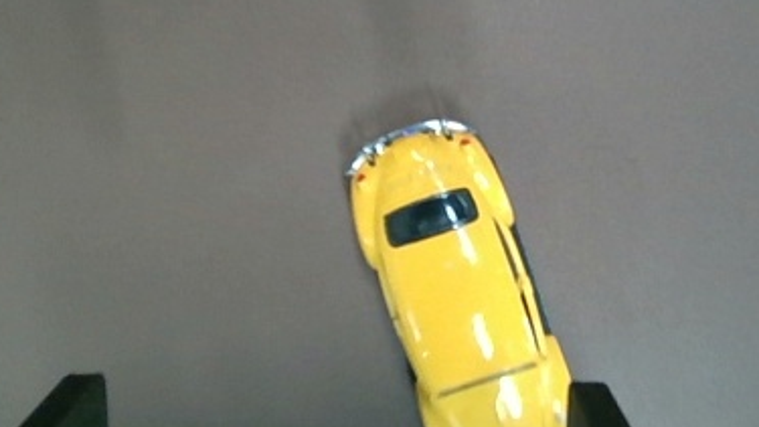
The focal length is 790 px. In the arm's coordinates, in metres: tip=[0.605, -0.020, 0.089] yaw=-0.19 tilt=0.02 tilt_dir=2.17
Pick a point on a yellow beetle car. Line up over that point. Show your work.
Yellow beetle car: pixel (442, 249)
Where the gripper would land: (361, 275)
Error right in the picture ≈ 0.024 m
Error up in the picture ≈ 0.017 m
Picture right, in the arm's axes = (cos(yaw), sin(yaw)) = (cos(-0.19), sin(-0.19)) = (0.982, -0.189)
Picture up, in the arm's axes = (-sin(yaw), cos(yaw)) = (0.189, 0.982)
Move = error right × picture right + error up × picture up = 0.024 × (0.982, -0.189) + 0.017 × (0.189, 0.982) = (0.027, 0.012) m
Target = tip + move = (0.605, -0.020) + (0.027, 0.012) = (0.632, -0.008) m
Distance to move = √(0.027² + 0.012²) = 0.030 m
Lined up to begin with (within 0.02 m)? 0.030 ≥ 0.02, so no
